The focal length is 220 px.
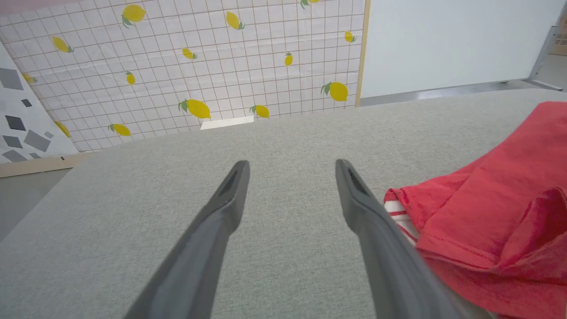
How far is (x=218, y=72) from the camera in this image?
834 mm

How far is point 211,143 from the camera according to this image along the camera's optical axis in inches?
14.33

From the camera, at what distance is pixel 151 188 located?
0.283 m

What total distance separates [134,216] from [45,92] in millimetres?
977

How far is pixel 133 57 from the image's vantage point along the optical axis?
76.5 cm

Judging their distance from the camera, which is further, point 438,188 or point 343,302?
point 438,188

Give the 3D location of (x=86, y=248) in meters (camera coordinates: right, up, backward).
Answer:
(-0.208, -0.104, -0.218)

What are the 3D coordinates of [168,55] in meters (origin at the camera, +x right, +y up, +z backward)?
(-0.415, 0.349, -0.778)

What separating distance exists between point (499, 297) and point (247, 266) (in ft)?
0.622

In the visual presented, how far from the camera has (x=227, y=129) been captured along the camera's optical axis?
0.406 meters

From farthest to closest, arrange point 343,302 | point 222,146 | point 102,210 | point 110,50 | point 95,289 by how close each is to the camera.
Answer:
1. point 110,50
2. point 222,146
3. point 102,210
4. point 95,289
5. point 343,302

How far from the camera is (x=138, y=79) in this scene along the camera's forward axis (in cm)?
81.2

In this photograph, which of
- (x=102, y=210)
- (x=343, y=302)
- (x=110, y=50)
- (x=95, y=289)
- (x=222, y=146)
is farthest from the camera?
(x=110, y=50)

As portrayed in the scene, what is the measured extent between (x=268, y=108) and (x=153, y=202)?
2.419ft

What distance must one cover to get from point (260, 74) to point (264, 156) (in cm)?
63.4

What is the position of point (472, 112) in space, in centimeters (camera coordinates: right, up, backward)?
(34.1, 6.8, -37.4)

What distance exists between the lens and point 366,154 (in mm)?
292

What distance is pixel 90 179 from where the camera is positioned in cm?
32.7

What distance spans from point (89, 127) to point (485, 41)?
6.399 feet

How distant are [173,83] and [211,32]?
0.247 metres

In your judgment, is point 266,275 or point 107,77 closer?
point 266,275

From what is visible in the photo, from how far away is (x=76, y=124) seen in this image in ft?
2.900

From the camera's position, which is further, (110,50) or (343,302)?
(110,50)
